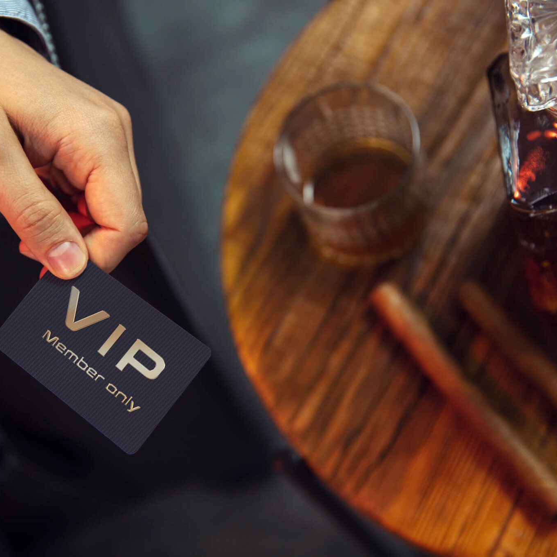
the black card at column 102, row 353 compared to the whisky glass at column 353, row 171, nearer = black card
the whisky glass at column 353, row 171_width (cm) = 8
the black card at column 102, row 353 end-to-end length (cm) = 7
